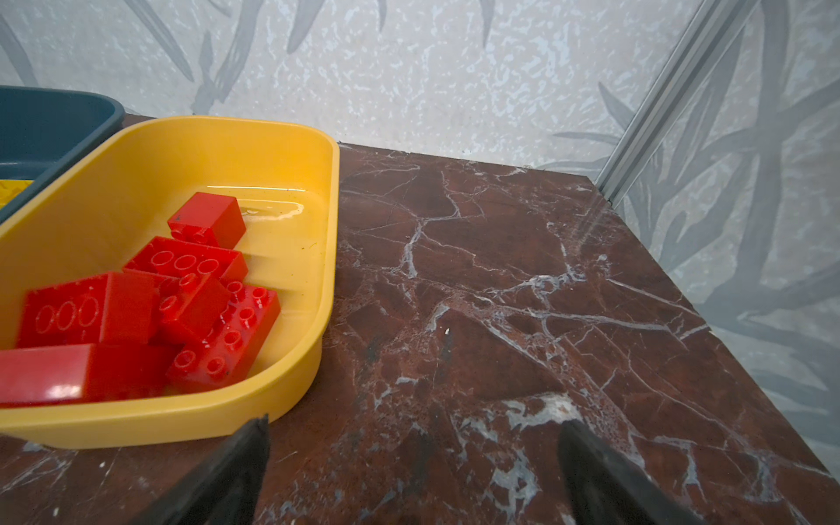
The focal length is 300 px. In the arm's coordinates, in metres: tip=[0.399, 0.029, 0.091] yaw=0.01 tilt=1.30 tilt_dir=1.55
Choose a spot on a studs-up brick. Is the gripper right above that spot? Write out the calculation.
Studs-up brick: pixel (214, 363)
Spot straight below the gripper: (384, 499)
Gap right in the image ≈ -0.097 m
Gap up in the image ≈ 0.049 m
Image right, in the arm's axes = (cos(yaw), sin(yaw)) = (cos(0.01), sin(0.01)) = (1.000, 0.010)
Image up, in the arm's axes = (-sin(yaw), cos(yaw)) = (-0.010, 1.000)
Move = gap right × image right + gap up × image up = -0.097 × (1.000, 0.010) + 0.049 × (-0.010, 1.000) = (-0.097, 0.048) m
Goal = tip + move = (0.399, 0.029) + (-0.097, 0.048) = (0.302, 0.077) m
Distance to move = √((-0.097)² + 0.048²) = 0.108 m
Lined up (within 0.02 m)? 0.108 ≥ 0.02, so no
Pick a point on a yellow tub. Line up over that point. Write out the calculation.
Yellow tub: pixel (92, 219)
Spot straight below the gripper: (384, 499)
Gap right in the image ≈ -0.200 m
Gap up in the image ≈ 0.125 m
Image right, in the arm's axes = (cos(yaw), sin(yaw)) = (cos(0.01), sin(0.01)) = (1.000, 0.010)
Image up, in the arm's axes = (-sin(yaw), cos(yaw)) = (-0.010, 1.000)
Move = gap right × image right + gap up × image up = -0.200 × (1.000, 0.010) + 0.125 × (-0.010, 1.000) = (-0.201, 0.123) m
Goal = tip + move = (0.399, 0.029) + (-0.201, 0.123) = (0.198, 0.152) m
Distance to move = √((-0.201)² + 0.123²) = 0.236 m
Lined up already (within 0.02 m)? 0.236 ≥ 0.02, so no
